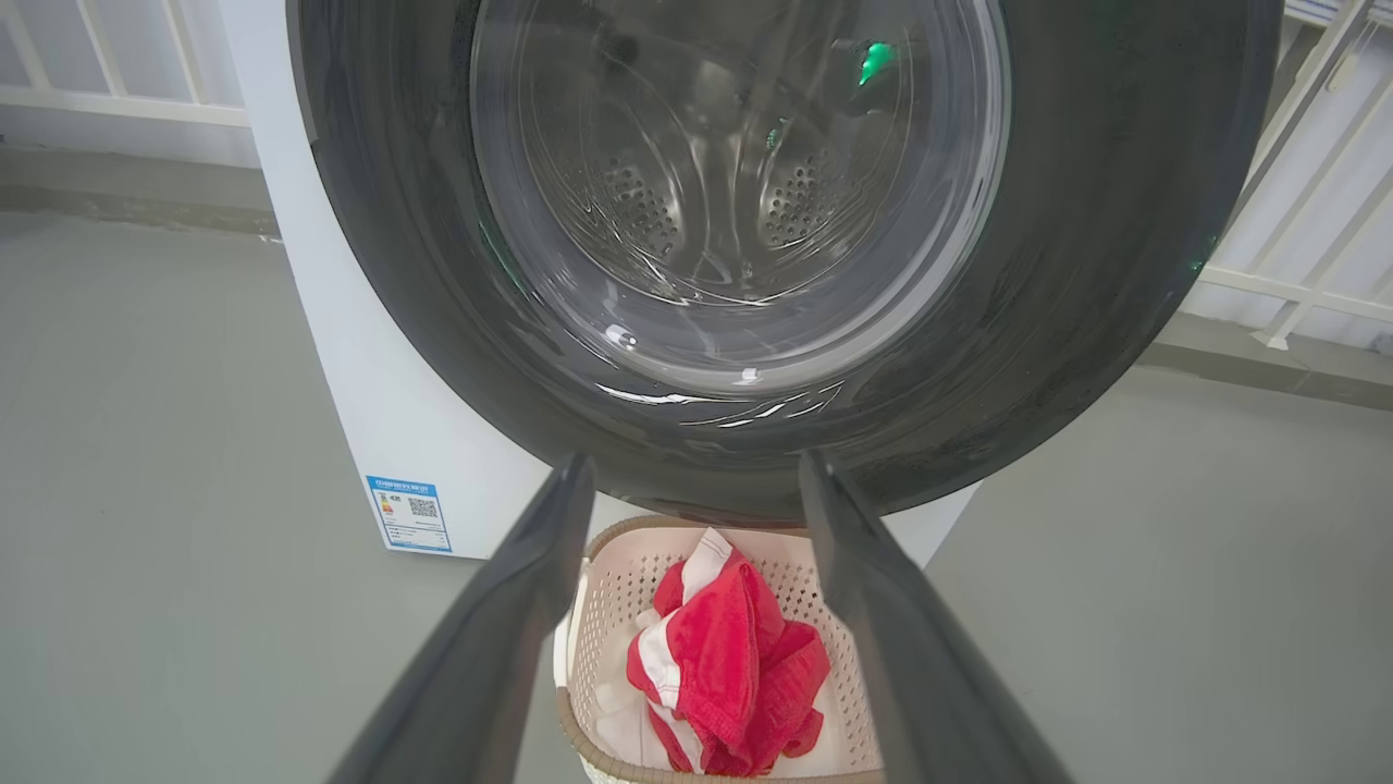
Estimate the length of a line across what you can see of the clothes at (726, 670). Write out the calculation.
Actual size ≈ 15.5 cm
Opposite edges: (658, 736), (783, 617)
Size in the image = sqrt((783 - 658)^2 + (736 - 617)^2) = 173 px
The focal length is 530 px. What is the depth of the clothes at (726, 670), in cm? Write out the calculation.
Depth = focal length * actual size / size in the image = 530 * 15.5 / 173 = 47.5 cm
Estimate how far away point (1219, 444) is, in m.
1.19
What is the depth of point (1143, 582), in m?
0.79
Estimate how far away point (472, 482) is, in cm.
52.0
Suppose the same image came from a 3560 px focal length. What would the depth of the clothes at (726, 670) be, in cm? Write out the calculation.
Depth = focal length * actual size / size in the image = 3560 * 15.5 / 173 = 319.0 cm
